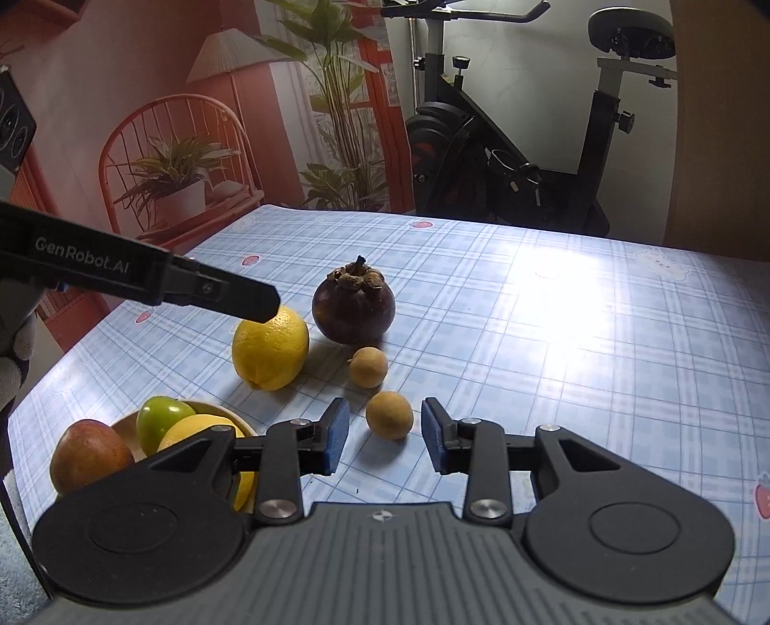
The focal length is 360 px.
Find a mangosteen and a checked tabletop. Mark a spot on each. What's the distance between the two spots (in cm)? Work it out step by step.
Mangosteen: pixel (353, 305), depth ≈ 24.8 cm
Checked tabletop: pixel (577, 336), depth ≈ 25.6 cm
Difference across the image ≈ 17.5 cm
Depth difference = 25.6 − 24.8 = 0.8 cm
Straight-line distance = √(difference across the image² + depth difference²) = √(17.5² + 0.8²) = 17.5 cm
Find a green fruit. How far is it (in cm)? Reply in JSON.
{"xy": [160, 417], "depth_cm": 18.3}
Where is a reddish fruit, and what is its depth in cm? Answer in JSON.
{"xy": [89, 455], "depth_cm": 15.3}
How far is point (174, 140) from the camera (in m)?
0.691
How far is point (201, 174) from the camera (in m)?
0.775
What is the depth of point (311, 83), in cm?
81.6
